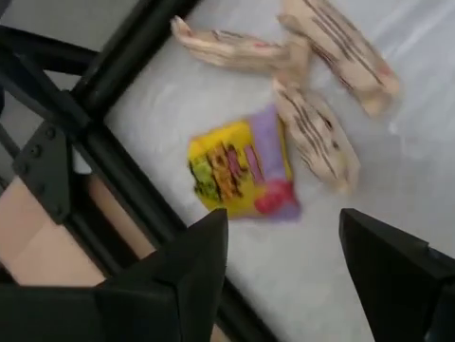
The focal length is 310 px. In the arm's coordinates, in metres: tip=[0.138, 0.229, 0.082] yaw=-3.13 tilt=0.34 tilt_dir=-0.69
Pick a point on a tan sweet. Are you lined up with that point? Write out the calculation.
Tan sweet: at (310, 17)
Where the gripper would land: (310, 186)
Offset right in the picture ≈ 0.001 m
Offset up in the picture ≈ 0.093 m
Picture right, in the arm's axes = (cos(yaw), sin(yaw)) = (cos(-3.13), sin(-3.13)) = (-1.000, -0.012)
Picture up, in the arm's axes = (-sin(yaw), cos(yaw)) = (0.012, -1.000)
Move = offset right * picture right + offset up * picture up = 0.001 * (-1.000, -0.012) + 0.093 * (0.012, -1.000) = (0.000, -0.093) m
Goal = tip + move = (0.138, 0.229) + (0.000, -0.093) = (0.138, 0.136) m
Length of the move = sqrt(0.000^2 + (-0.093)^2) = 0.093 m
Lined up (within 0.02 m)? 0.093 >= 0.02, so no
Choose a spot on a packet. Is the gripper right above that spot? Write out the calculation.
Packet: at (239, 166)
Where the gripper would land: (310, 186)
Offset right in the picture ≈ -0.038 m
Offset up in the picture ≈ 0.014 m
Picture right, in the arm's axes = (cos(yaw), sin(yaw)) = (cos(-3.13), sin(-3.13)) = (-1.000, -0.012)
Picture up, in the arm's axes = (-sin(yaw), cos(yaw)) = (0.012, -1.000)
Move = offset right * picture right + offset up * picture up = -0.038 * (-1.000, -0.012) + 0.014 * (0.012, -1.000) = (0.038, -0.014) m
Goal = tip + move = (0.138, 0.229) + (0.038, -0.014) = (0.176, 0.215) m
Length of the move = sqrt(0.038^2 + (-0.014)^2) = 0.040 m
Lined up (within 0.02 m)? 0.040 >= 0.02, so no
